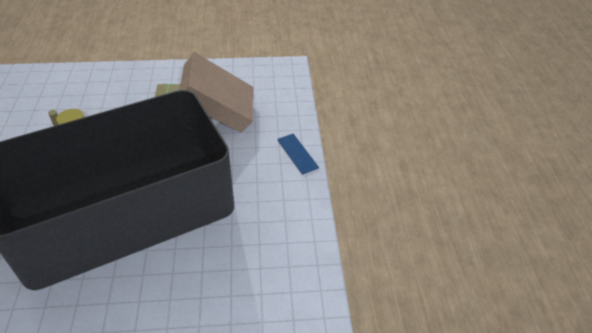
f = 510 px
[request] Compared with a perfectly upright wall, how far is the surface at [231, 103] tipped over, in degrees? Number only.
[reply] 52
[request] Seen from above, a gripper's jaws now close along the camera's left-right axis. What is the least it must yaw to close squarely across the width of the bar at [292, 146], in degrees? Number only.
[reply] 29
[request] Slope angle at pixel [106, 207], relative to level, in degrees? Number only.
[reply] 90
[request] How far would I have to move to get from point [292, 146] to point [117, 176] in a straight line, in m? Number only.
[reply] 0.223
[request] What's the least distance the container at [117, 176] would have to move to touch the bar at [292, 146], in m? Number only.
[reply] 0.093
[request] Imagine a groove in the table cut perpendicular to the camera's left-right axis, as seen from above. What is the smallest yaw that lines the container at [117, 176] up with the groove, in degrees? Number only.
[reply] 61
